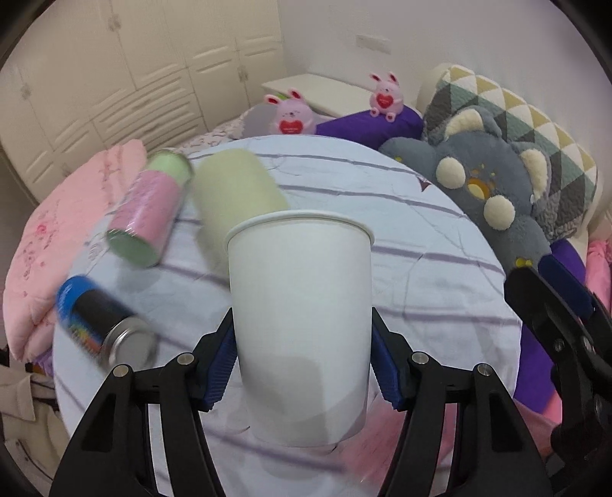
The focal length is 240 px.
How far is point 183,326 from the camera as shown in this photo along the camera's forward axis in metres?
0.18

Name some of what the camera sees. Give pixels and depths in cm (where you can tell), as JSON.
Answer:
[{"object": "pale green roll", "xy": [237, 190], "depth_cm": 17.3}, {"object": "grey plush", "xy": [490, 198], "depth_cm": 46.2}, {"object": "striped white quilt", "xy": [421, 275], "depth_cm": 18.7}, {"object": "blue-and-black can", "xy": [103, 321], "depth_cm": 12.5}, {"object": "pink blanket", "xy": [57, 229]}, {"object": "white paper cup", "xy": [302, 317], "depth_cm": 7.9}]

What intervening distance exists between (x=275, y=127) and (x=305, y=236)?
541mm

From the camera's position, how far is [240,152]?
7.70 inches

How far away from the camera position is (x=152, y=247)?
0.630 ft

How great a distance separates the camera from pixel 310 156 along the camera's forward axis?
29.2cm

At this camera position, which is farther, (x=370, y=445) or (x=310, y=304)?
(x=370, y=445)

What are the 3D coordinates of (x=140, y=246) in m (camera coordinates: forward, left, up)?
(0.186, 0.151, 0.005)

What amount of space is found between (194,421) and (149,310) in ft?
0.61

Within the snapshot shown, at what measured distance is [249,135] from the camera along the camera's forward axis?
1045 millimetres

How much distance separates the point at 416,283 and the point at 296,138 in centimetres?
26.2

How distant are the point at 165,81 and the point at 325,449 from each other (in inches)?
75.87

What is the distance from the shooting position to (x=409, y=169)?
0.27m

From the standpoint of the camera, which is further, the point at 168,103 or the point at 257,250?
the point at 168,103

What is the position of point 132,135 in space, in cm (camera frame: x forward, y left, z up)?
(123.3, 122.4, 84.8)

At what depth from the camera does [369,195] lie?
0.24 metres

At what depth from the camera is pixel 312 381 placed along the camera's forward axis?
0.07 m

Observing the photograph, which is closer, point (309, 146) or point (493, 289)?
point (493, 289)
